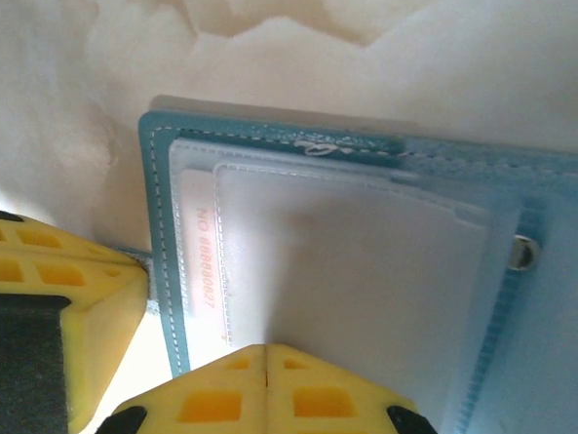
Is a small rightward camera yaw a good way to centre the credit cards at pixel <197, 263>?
no
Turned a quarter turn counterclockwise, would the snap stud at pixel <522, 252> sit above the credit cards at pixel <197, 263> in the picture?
yes
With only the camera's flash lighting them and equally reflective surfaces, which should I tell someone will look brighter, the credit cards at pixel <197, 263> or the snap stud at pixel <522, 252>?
the snap stud
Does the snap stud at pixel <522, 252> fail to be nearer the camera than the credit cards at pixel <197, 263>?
no
